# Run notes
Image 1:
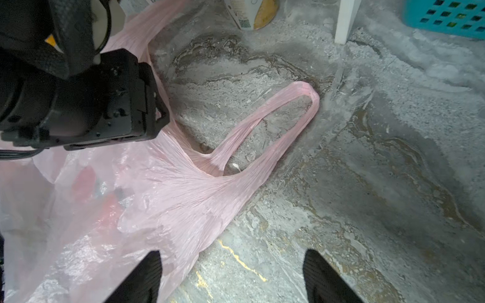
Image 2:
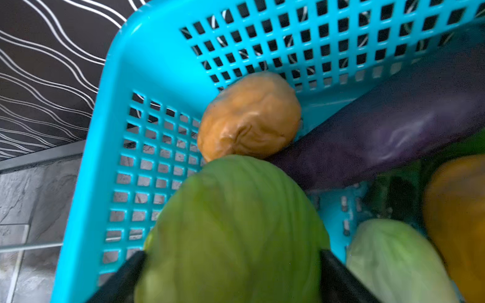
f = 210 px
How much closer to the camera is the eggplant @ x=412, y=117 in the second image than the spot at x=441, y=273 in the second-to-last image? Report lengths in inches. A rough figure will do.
3 inches
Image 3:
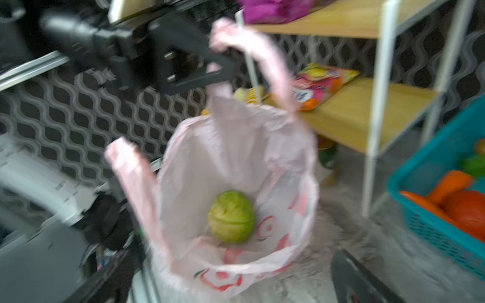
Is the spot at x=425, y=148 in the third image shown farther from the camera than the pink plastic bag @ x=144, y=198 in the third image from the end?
yep
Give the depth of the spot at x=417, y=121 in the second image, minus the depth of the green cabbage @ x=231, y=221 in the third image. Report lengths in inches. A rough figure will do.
-11 inches
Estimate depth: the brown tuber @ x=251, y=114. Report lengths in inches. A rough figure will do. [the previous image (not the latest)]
~5 inches
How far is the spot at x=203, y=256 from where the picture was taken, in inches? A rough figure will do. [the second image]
~3 inches
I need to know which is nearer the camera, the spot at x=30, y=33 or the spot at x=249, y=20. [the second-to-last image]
the spot at x=249, y=20
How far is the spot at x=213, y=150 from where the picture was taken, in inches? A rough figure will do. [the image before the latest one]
~6 inches
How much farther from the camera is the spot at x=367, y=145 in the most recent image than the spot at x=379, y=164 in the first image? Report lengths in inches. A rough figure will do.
5 inches
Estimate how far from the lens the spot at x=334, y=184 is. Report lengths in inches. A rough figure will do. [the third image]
~20 inches
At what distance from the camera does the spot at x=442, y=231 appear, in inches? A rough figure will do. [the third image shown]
~12 inches
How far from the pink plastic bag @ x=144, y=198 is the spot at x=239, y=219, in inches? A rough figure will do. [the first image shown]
~5 inches
